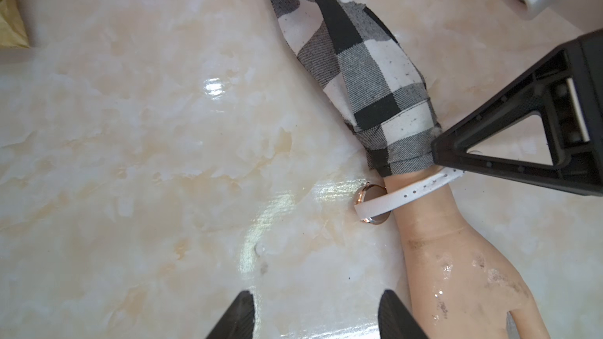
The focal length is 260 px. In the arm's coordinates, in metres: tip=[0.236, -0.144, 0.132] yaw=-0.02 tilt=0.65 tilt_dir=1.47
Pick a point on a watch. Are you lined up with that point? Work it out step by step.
Watch: at (375, 206)
Spot straight below the gripper: (312, 249)
Error right in the picture ≈ 0.044 m
Error up in the picture ≈ 0.031 m
Picture right, in the arm's axes = (cos(yaw), sin(yaw)) = (cos(-0.02), sin(-0.02)) = (1.000, -0.020)
Picture up, in the arm's axes = (-sin(yaw), cos(yaw)) = (0.020, 1.000)
Move = error right · picture right + error up · picture up = 0.044 · (1.000, -0.020) + 0.031 · (0.020, 1.000) = (0.045, 0.030) m
New position = tip + move = (0.236, -0.144) + (0.045, 0.030) = (0.281, -0.114) m
Distance to move = √(0.045² + 0.030²) = 0.054 m
Lined up (within 0.02 m)? 0.054 ≥ 0.02, so no
